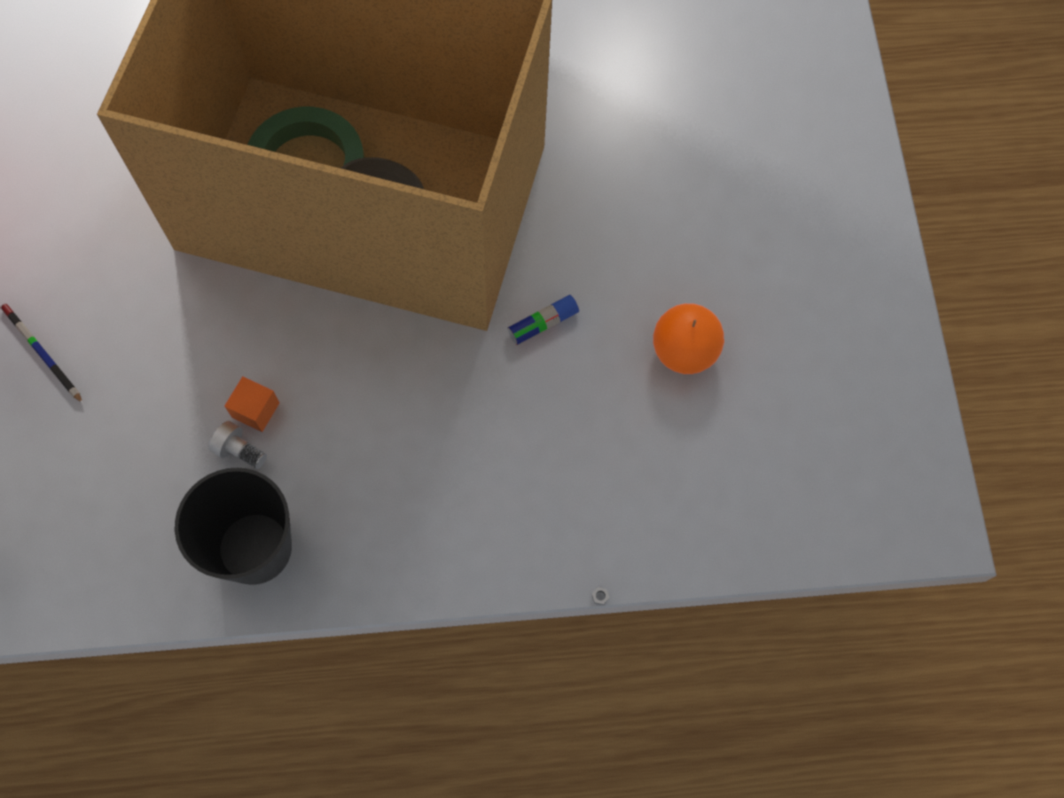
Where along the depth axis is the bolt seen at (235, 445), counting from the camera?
Looks like 1.008 metres.
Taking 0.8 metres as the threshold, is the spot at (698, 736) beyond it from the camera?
yes
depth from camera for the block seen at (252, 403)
Around 1.013 metres.
